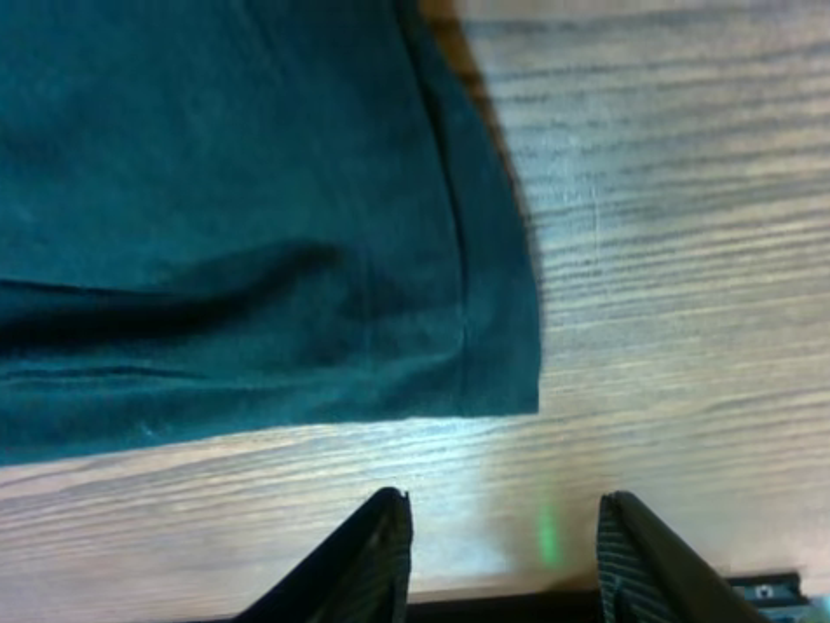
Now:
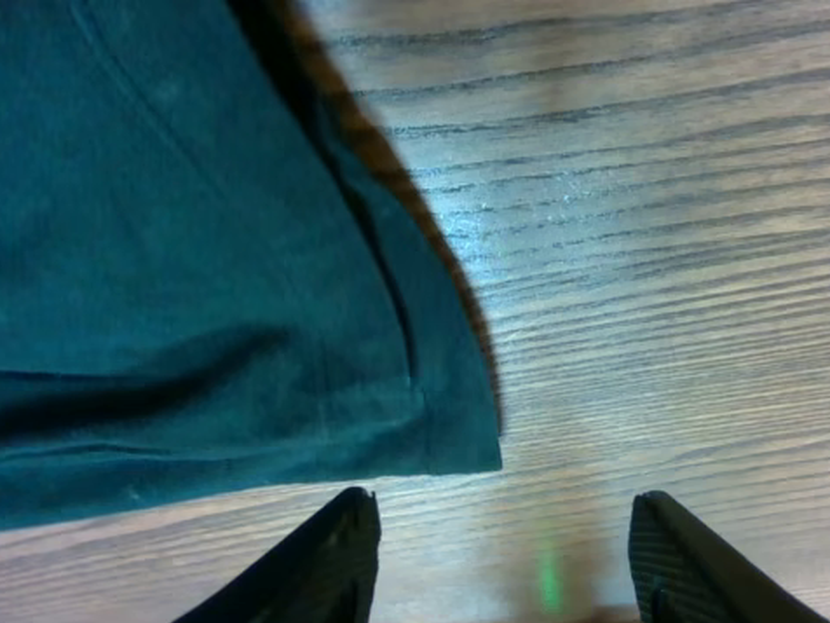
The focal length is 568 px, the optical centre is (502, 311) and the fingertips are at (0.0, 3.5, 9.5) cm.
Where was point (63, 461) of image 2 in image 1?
[74, 390]
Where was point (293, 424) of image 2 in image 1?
[337, 353]
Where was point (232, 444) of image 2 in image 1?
[272, 370]
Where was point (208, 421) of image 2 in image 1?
[248, 344]
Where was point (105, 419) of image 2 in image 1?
[135, 336]
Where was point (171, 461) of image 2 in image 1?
[202, 389]
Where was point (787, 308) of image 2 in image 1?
out of view
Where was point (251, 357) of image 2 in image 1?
[296, 275]
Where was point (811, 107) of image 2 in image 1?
out of view
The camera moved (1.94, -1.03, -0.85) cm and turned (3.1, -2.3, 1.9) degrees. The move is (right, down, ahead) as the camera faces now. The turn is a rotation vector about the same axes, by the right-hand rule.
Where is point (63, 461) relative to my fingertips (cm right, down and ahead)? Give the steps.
In image 1: (74, 390)
Lens distortion: small
Without the rotation = (74, 390) rotated by (-3.1, 2.3, -1.9) degrees = (108, 432)
Disparity in x = 108 - 63 = 45 px
Pixels from centre = 108 - 502 = -394 px
Depth = (focal length * move right - pixels from centre * move ahead) / disparity = (568 * 1.94 - (-394) * (-0.85)) / 45 = (1101.92 - 334.9) / 45 = 767.02 / 45 = 17.0 cm
Right of the camera: about -13.3 cm
Down from the camera: about 4.5 cm
From the fingertips = (right, down, depth) - fingertips = (-13.3, 4.5, 17.0) - (0.0, 3.5, 9.5) = (-13.3, 1.0, 7.5) cm
Between the fingers? no
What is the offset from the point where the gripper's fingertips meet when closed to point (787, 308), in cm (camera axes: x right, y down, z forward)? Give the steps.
In image 1: out of view, so can't triangulate
Depth by eye: about 15.5 cm
Right of the camera = (x - centre x) * depth / focal length = (787 - 502) * 15.5 / 568 = 7.8 cm
Down from the camera = (y - centre y) * depth / focal length = (308 - 311) * 15.5 / 568 = -0.1 cm
From the fingertips = (right, down, depth) - fingertips = (7.8, -0.1, 15.5) - (0.0, 3.5, 9.5) = (7.8, -3.6, 6.0) cm
Between the fingers? no
